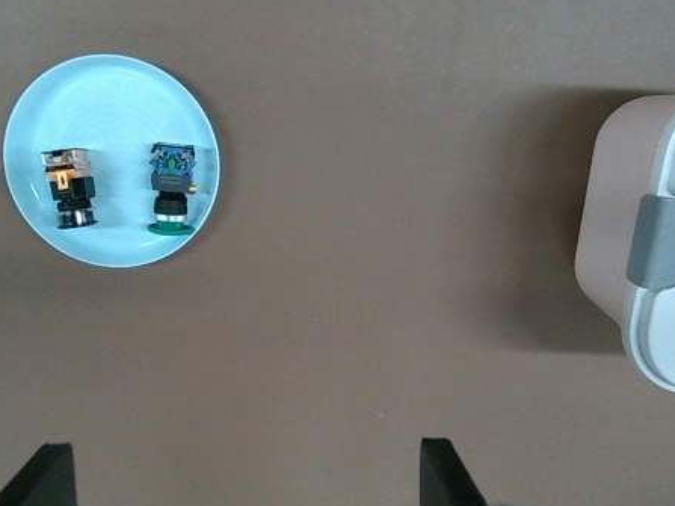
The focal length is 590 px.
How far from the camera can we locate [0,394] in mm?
554

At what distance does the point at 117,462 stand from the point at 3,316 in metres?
0.19

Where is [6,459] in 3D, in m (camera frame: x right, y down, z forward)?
(-0.338, 0.212, 0.575)

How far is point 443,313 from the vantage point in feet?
1.91

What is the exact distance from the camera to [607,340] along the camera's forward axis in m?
0.61

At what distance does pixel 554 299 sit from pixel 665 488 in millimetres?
265

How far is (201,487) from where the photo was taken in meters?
0.61

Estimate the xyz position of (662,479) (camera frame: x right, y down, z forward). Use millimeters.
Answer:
(348, 243, 665)

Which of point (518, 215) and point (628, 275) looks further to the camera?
point (518, 215)

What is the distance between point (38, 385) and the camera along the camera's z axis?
55.6 cm

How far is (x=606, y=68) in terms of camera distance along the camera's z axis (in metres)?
0.53

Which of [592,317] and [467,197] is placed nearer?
[467,197]

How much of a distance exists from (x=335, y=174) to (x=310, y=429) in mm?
263

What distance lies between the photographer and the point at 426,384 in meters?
0.60

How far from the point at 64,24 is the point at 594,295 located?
511 mm

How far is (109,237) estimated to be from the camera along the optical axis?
520 mm

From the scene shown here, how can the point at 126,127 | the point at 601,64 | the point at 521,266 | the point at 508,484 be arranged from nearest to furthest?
the point at 126,127, the point at 601,64, the point at 521,266, the point at 508,484

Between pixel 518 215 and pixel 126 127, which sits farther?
pixel 518 215

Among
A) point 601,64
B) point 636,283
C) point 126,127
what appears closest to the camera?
point 636,283

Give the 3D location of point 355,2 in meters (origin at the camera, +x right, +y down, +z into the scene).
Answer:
(0.015, -0.212, 0.490)

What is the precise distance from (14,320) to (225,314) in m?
0.20

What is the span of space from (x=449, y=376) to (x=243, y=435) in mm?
216

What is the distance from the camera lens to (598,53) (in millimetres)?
526
